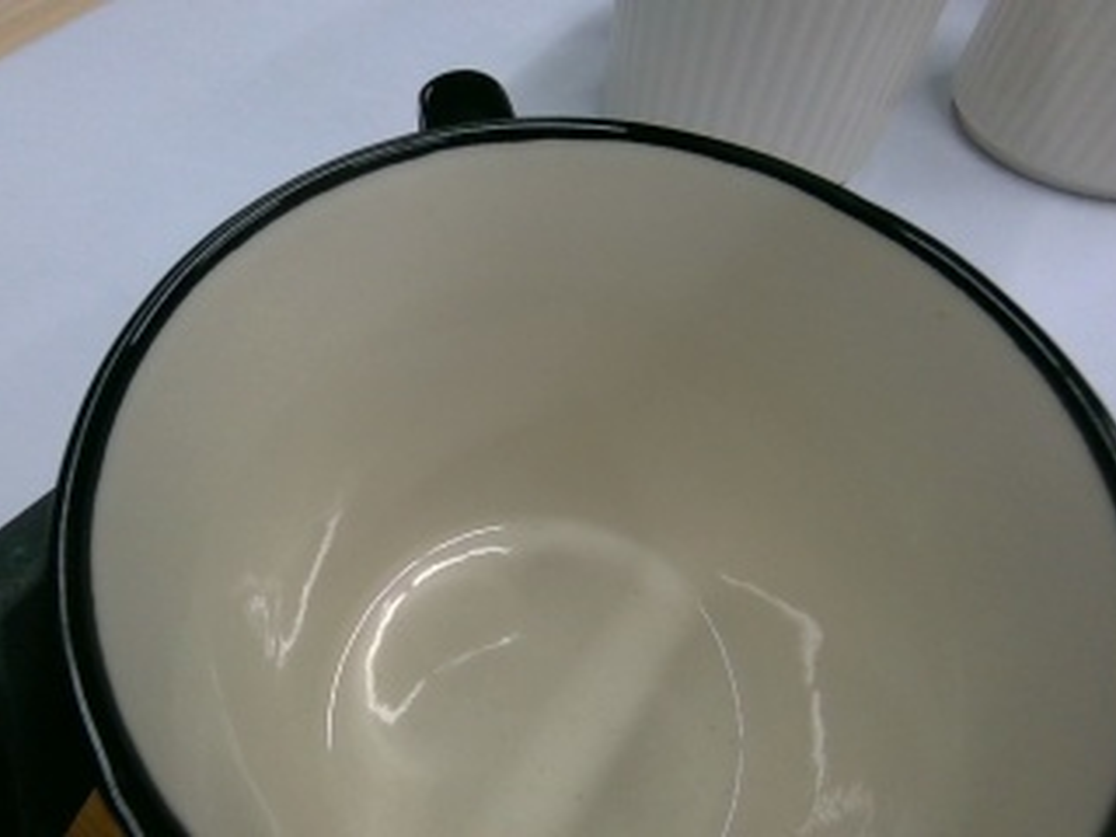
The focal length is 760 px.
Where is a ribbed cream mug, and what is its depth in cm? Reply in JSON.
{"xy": [768, 74], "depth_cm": 18.7}
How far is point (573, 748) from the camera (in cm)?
11.5
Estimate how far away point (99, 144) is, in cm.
24.8
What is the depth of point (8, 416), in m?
0.184
